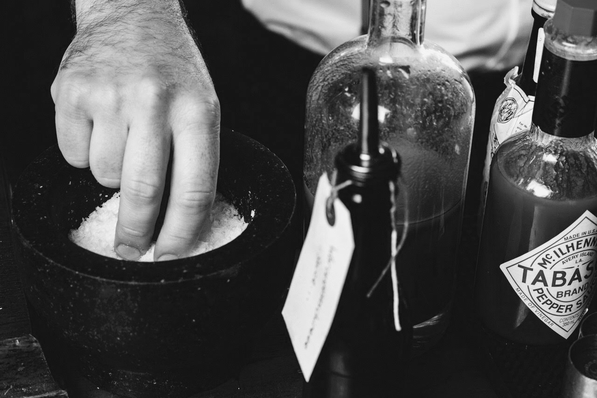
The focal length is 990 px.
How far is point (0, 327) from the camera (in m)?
0.513
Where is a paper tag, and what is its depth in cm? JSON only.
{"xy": [317, 279], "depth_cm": 42.6}
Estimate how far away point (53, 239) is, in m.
0.475
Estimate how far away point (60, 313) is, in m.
0.470
